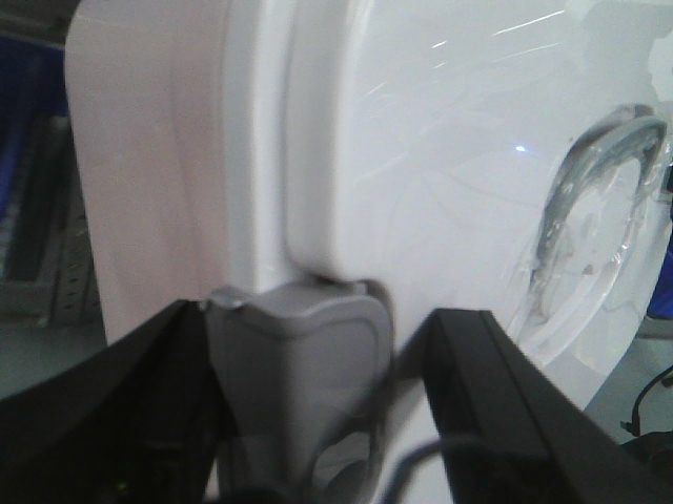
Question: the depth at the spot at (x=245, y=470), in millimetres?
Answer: 106 millimetres

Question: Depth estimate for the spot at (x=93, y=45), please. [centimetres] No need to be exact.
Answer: 15 centimetres

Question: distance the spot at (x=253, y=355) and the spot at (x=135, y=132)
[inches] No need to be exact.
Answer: 3 inches

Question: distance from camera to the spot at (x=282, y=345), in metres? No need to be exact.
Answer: 0.09 metres

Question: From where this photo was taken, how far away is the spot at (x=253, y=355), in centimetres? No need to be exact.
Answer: 9 centimetres

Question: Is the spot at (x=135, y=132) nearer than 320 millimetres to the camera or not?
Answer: Yes

